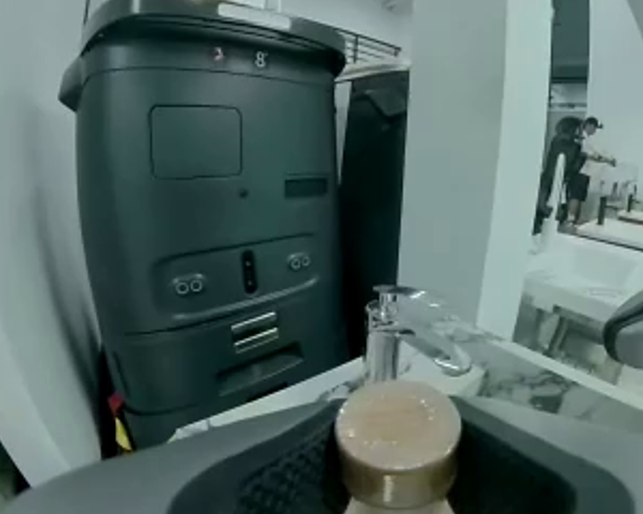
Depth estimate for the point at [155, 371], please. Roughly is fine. 61 centimeters
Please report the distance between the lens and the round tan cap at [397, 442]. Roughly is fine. 7 centimeters
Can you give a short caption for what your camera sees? A round-capped container in front of a faucet, with a large dark machine standing behind it.
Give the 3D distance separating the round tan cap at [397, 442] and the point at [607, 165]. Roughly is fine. 520 centimeters
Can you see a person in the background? Yes, someone in dark clothes is standing near the counter at the right.
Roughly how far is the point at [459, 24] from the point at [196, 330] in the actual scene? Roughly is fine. 79 centimeters
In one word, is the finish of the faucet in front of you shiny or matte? Shiny
